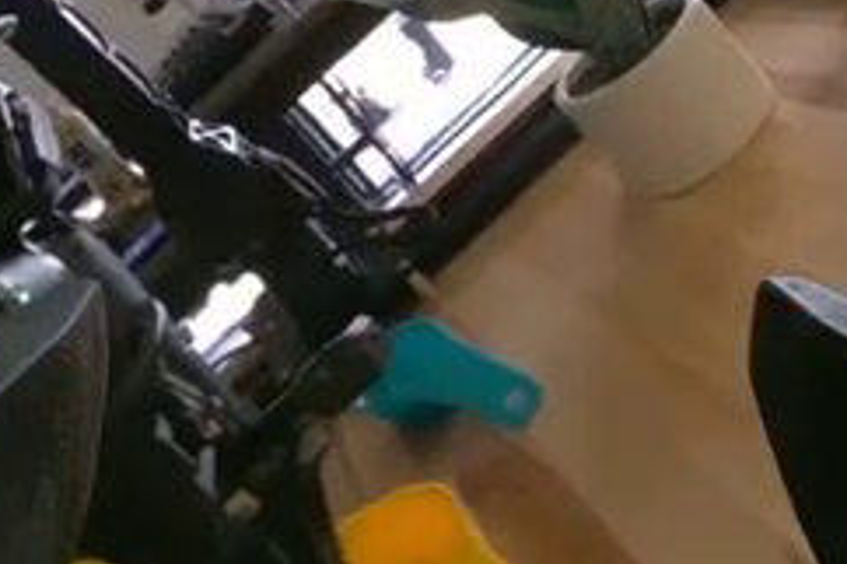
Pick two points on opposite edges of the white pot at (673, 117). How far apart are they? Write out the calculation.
Physical size ≈ 9.2 cm
Edges: (601, 150), (737, 45)
Apparent size = sqrt((737 - 601)^2 + (150 - 45)^2) = 172 px
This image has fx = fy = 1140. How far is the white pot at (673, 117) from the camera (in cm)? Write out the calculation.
Depth = focal length * physical size / apparent size = 1140 * 9.2 / 172 = 61.0 cm
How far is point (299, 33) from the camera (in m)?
1.167
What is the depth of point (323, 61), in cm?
117.5
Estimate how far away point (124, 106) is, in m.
0.720
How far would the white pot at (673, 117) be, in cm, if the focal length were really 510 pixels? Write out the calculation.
Depth = focal length * physical size / apparent size = 510 * 9.2 / 172 = 27.3 cm
